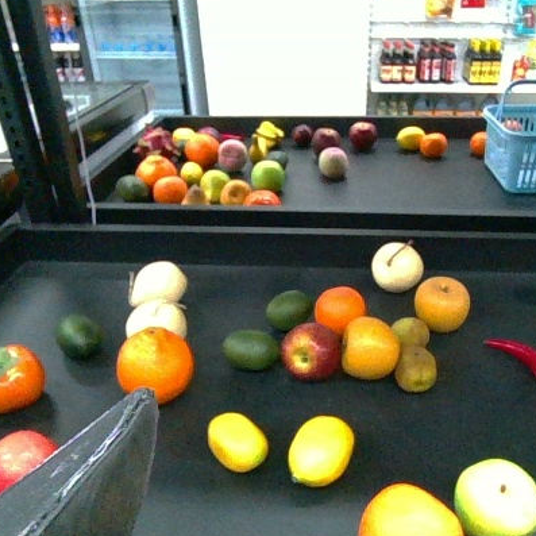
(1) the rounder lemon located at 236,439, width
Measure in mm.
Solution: Around 77 mm across.
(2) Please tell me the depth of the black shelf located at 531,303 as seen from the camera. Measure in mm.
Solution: 903 mm, roughly.
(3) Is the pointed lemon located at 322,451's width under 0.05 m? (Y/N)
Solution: N
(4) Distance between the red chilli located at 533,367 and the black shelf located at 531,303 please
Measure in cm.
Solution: About 18.9 cm apart.
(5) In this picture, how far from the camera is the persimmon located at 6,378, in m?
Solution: About 0.656 m.
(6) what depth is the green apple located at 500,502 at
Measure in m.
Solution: Approximately 0.505 m.
